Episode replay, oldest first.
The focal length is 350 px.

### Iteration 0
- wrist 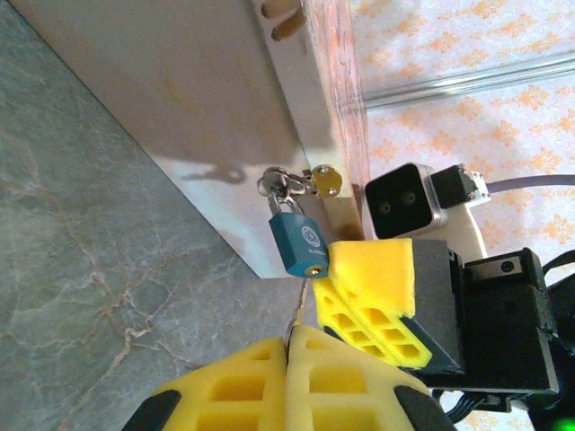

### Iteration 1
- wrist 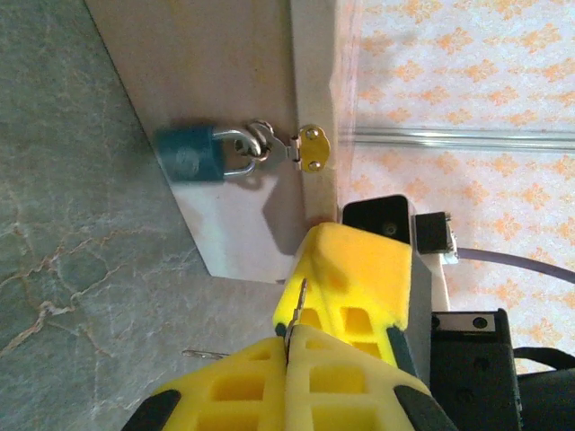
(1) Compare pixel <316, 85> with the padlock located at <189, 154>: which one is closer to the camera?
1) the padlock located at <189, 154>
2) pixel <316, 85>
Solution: 2) pixel <316, 85>
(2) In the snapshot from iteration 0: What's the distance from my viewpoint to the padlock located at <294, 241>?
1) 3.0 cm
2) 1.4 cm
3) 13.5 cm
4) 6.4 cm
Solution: 3) 13.5 cm
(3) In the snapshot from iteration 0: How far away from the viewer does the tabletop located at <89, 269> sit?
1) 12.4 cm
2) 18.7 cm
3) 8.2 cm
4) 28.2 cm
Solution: 1) 12.4 cm
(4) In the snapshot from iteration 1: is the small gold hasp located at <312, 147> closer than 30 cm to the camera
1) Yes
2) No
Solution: 1) Yes
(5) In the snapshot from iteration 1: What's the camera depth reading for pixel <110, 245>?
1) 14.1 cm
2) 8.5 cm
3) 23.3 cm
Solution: 1) 14.1 cm
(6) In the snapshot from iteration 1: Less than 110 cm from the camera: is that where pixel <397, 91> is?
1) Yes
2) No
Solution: 1) Yes
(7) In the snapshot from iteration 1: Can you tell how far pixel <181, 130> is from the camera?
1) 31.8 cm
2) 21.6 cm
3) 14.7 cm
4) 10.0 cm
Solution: 3) 14.7 cm
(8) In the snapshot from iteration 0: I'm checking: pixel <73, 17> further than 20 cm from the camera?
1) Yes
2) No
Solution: 2) No
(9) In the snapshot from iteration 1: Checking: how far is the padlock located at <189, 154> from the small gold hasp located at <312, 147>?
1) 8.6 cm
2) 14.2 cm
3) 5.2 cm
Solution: 3) 5.2 cm
